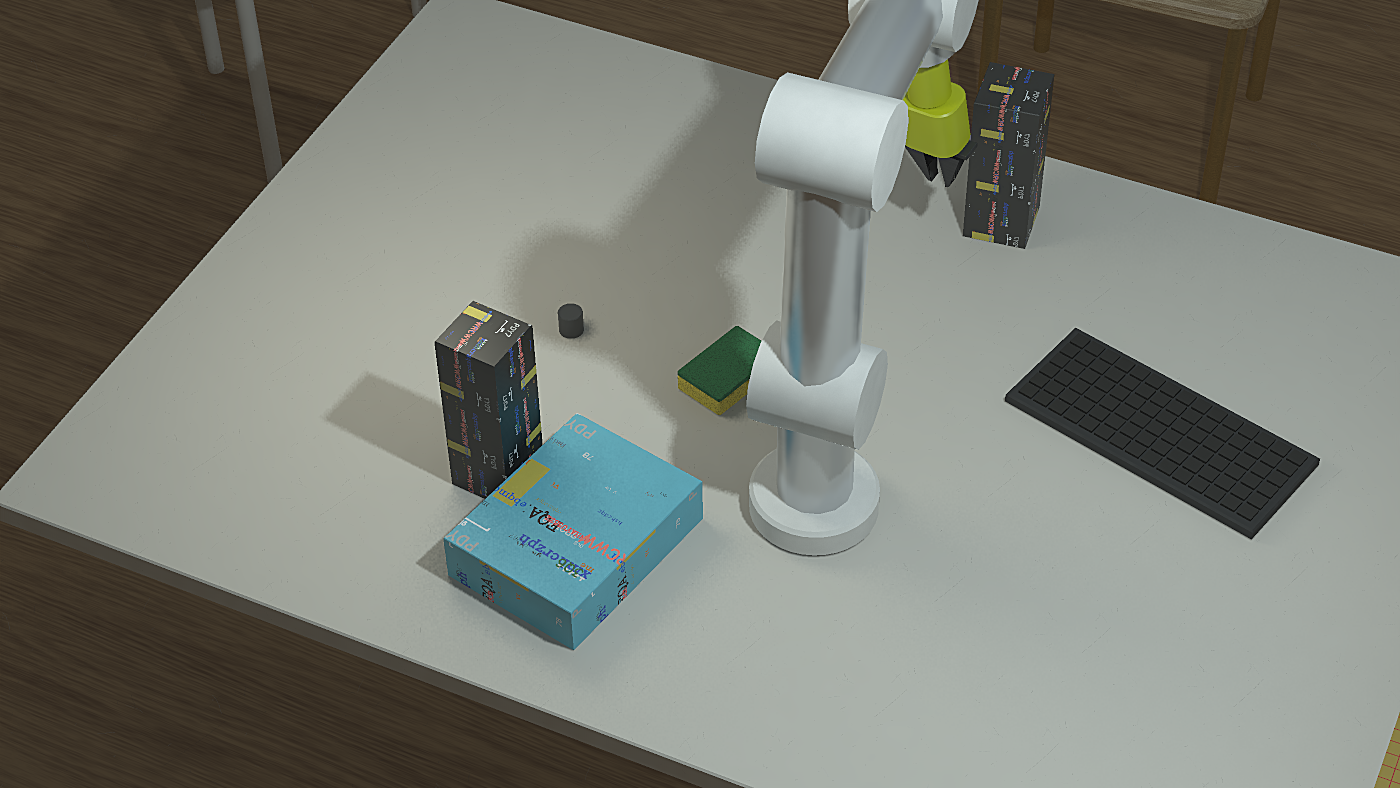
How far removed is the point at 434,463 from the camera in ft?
8.56

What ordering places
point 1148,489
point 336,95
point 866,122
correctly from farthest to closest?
point 336,95 → point 1148,489 → point 866,122

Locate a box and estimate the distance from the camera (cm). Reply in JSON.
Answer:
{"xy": [488, 397], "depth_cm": 245.1}

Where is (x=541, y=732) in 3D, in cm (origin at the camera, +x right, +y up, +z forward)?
(-21.6, -46.2, 344.4)

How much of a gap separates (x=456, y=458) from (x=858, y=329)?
45.6 cm

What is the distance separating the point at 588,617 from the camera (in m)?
2.43

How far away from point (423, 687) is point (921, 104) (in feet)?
4.23

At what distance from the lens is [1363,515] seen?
2.54 m

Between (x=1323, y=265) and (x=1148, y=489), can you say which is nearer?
(x=1148, y=489)

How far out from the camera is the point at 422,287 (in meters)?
2.79

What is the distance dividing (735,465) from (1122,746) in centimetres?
50.5

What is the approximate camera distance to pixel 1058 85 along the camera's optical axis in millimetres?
4389

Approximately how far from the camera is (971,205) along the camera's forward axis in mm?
2800

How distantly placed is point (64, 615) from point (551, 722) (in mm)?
1425

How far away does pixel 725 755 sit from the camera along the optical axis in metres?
2.35

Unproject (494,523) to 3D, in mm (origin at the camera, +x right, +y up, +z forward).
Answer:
(-202, -127, 2474)

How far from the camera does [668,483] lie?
2507 mm

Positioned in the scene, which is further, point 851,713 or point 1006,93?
point 1006,93
